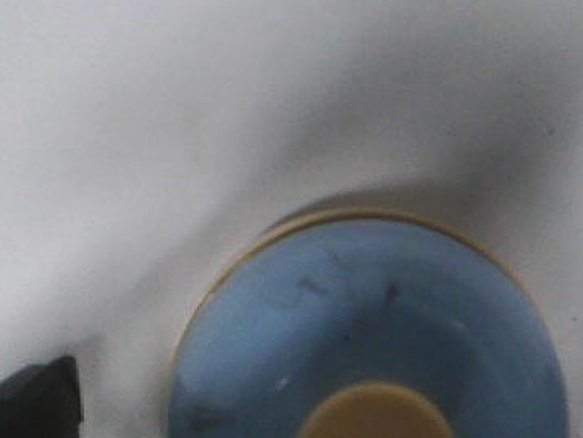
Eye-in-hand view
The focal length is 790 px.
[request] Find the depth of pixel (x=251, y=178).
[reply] 13.2 cm.
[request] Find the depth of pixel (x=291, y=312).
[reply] 10.6 cm.
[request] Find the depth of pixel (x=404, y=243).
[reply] 11.0 cm.
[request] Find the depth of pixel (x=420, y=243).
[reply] 11.1 cm.
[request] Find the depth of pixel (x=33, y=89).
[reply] 13.3 cm.
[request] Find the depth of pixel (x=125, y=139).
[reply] 13.3 cm.
